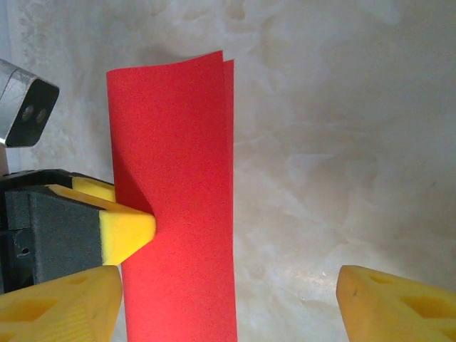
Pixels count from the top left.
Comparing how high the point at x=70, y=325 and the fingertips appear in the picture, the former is lower.
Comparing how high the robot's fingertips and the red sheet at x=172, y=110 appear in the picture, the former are lower.
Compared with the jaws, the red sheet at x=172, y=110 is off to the left.
